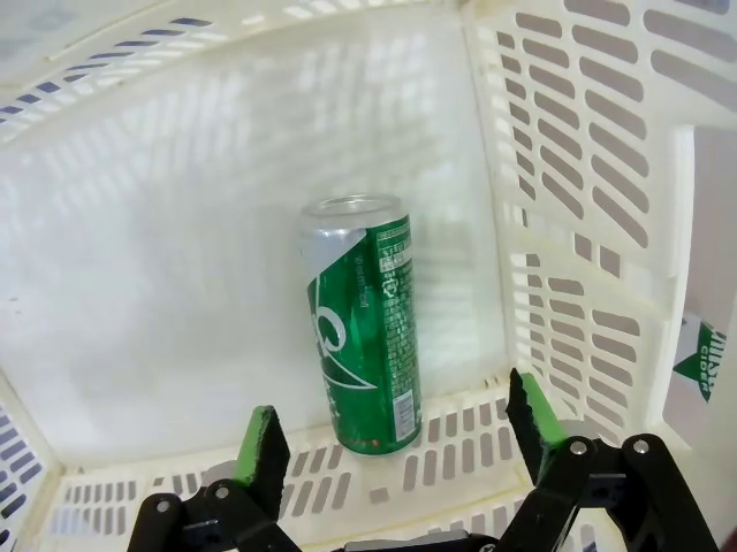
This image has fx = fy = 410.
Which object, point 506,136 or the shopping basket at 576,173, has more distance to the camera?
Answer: point 506,136
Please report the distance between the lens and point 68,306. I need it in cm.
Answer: 20.7 centimeters
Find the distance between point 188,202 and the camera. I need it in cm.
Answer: 19.9 centimeters
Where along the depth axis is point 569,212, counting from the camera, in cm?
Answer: 15.9 centimeters
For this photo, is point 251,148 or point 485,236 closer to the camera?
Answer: point 251,148
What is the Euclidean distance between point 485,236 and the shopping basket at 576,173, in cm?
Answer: 9.1 centimeters
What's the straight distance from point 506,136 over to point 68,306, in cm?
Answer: 27.1 centimeters
